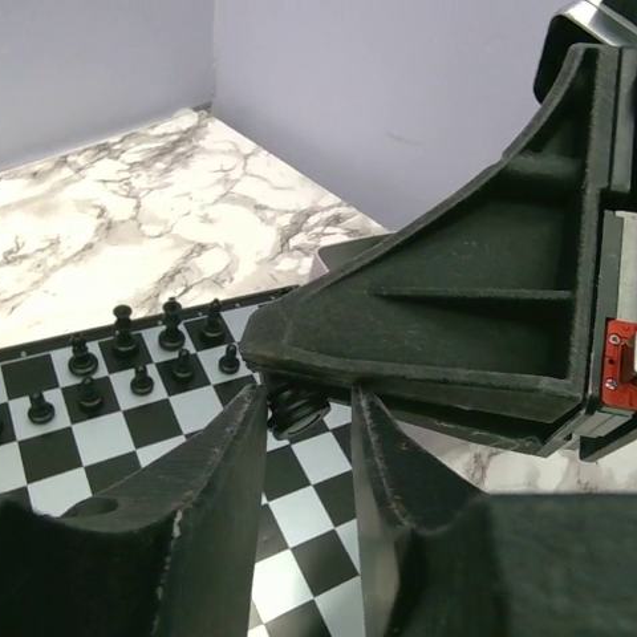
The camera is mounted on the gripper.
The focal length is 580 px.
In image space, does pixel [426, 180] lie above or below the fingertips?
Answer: Above.
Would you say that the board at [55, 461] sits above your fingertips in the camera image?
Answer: No.
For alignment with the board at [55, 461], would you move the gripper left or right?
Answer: Left.
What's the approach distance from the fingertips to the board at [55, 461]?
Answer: 8.0 cm.
